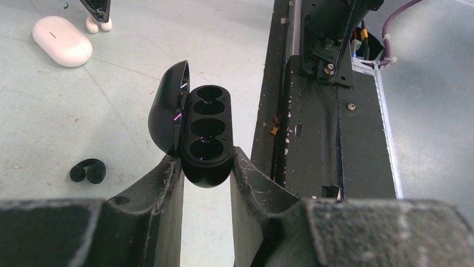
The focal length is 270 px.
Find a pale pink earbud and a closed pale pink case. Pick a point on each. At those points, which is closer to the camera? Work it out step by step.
Pale pink earbud: pixel (107, 26), depth ≈ 30.4 cm
Closed pale pink case: pixel (62, 40), depth ≈ 25.8 cm
Compare the depths: 25.8 < 30.4
Closer to the camera: closed pale pink case
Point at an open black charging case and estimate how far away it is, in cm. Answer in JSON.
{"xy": [203, 128], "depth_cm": 13.4}
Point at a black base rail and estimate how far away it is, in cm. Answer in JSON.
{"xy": [321, 125], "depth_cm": 29.6}
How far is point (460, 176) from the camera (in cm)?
29.8
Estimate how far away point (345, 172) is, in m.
0.268
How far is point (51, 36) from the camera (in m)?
0.258
